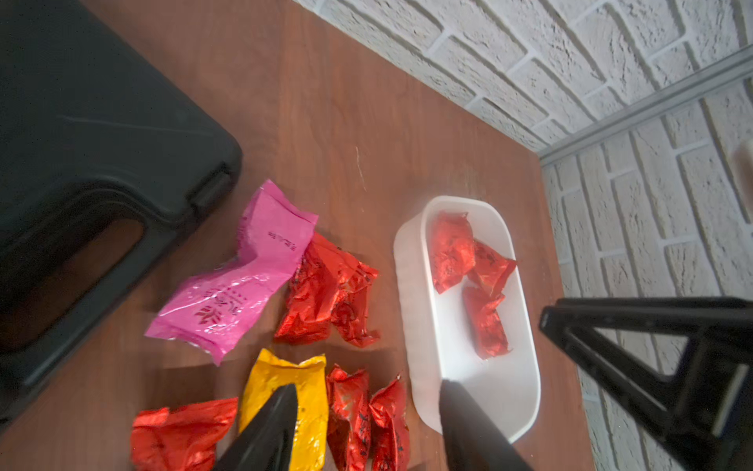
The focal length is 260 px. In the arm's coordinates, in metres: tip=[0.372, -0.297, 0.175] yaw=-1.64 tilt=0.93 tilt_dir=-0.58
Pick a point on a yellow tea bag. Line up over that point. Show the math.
Yellow tea bag: pixel (273, 371)
Where the gripper would land: (272, 359)
Gap right in the image ≈ 0.001 m
Gap up in the image ≈ -0.008 m
Image right, in the arm's axes = (cos(yaw), sin(yaw)) = (cos(-1.64), sin(-1.64)) = (-0.069, -0.998)
Image up, in the arm's axes = (-sin(yaw), cos(yaw)) = (0.998, -0.069)
Move = gap right × image right + gap up × image up = 0.001 × (-0.069, -0.998) + (-0.008) × (0.998, -0.069) = (-0.008, 0.000) m
Goal = tip + move = (0.372, -0.297) + (-0.008, 0.000) = (0.364, -0.297) m
Length of the move = √((-0.008)² + 0.000²) = 0.008 m
Lined up to begin with (within 0.02 m)? 0.008 < 0.02, so yes
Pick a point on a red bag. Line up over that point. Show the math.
Red bag: pixel (173, 439)
Where the gripper would land: (272, 359)
Gap right in the image ≈ -0.057 m
Gap up in the image ≈ -0.036 m
Image right, in the arm's axes = (cos(yaw), sin(yaw)) = (cos(-1.64), sin(-1.64)) = (-0.069, -0.998)
Image up, in the arm's axes = (-sin(yaw), cos(yaw)) = (0.998, -0.069)
Move = gap right × image right + gap up × image up = -0.057 × (-0.069, -0.998) + (-0.036) × (0.998, -0.069) = (-0.032, 0.059) m
Goal = tip + move = (0.372, -0.297) + (-0.032, 0.059) = (0.340, -0.238) m
Length of the move = √((-0.032)² + 0.059²) = 0.067 m
Lined up to begin with (within 0.02 m)? 0.067 ≥ 0.02, so no
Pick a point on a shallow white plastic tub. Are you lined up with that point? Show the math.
Shallow white plastic tub: pixel (503, 381)
Where the gripper would land: (272, 359)
Gap right in the image ≈ 0.296 m
Gap up in the image ≈ -0.040 m
Image right, in the arm's axes = (cos(yaw), sin(yaw)) = (cos(-1.64), sin(-1.64)) = (-0.069, -0.998)
Image up, in the arm's axes = (-sin(yaw), cos(yaw)) = (0.998, -0.069)
Move = gap right × image right + gap up × image up = 0.296 × (-0.069, -0.998) + (-0.040) × (0.998, -0.069) = (-0.060, -0.293) m
Goal = tip + move = (0.372, -0.297) + (-0.060, -0.293) = (0.312, -0.590) m
Length of the move = √((-0.060)² + (-0.293)²) = 0.299 m
Lined up (within 0.02 m)? 0.299 ≥ 0.02, so no
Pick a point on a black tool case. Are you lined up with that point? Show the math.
Black tool case: pixel (113, 149)
Where the gripper would land: (272, 359)
Gap right in the image ≈ -0.109 m
Gap up in the image ≈ 0.111 m
Image right, in the arm's axes = (cos(yaw), sin(yaw)) = (cos(-1.64), sin(-1.64)) = (-0.069, -0.998)
Image up, in the arm's axes = (-sin(yaw), cos(yaw)) = (0.998, -0.069)
Move = gap right × image right + gap up × image up = -0.109 × (-0.069, -0.998) + 0.111 × (0.998, -0.069) = (0.118, 0.101) m
Goal = tip + move = (0.372, -0.297) + (0.118, 0.101) = (0.490, -0.196) m
Length of the move = √(0.118² + 0.101²) = 0.155 m
Lined up (within 0.02 m)? 0.155 ≥ 0.02, so no
